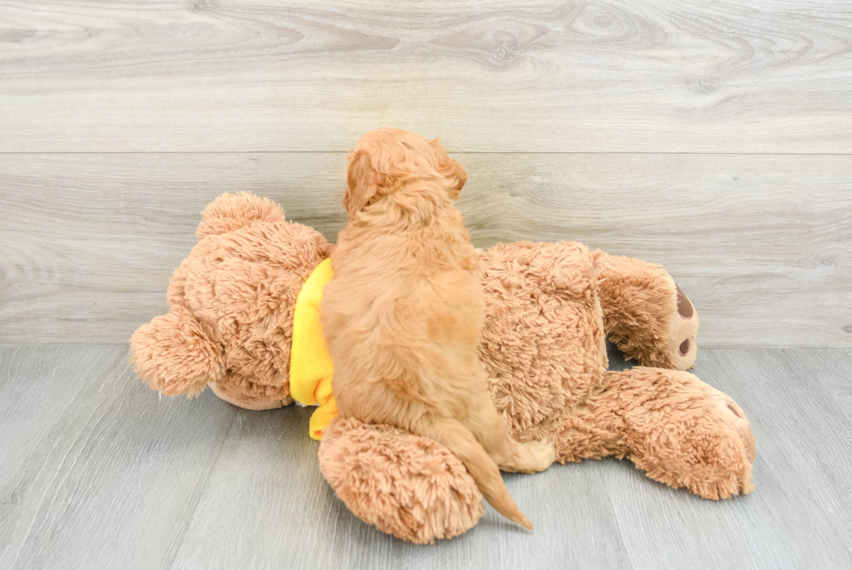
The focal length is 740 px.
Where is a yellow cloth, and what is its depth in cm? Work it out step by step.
Position in the image: (312, 353)
Edges: (314, 270), (316, 439)
Size in the image = sqrt((316 - 314)**2 + (439 - 270)**2) = 169 px
Real size ~ 16.5 cm
Depth = focal length * real size / size in the image = 740 * 16.5 / 169 = 72.2 cm
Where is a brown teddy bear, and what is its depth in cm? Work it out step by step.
Position in the image: (513, 354)
Edges: (139, 328), (743, 415)
Size in the image = sqrt((743 - 139)**2 + (415 - 328)**2) = 610 px
Real size ~ 60.0 cm
Depth = focal length * real size / size in the image = 740 * 60.0 / 610 = 72.8 cm
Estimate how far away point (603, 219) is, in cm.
84.4
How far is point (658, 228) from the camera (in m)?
0.851
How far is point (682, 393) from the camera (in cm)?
73.8
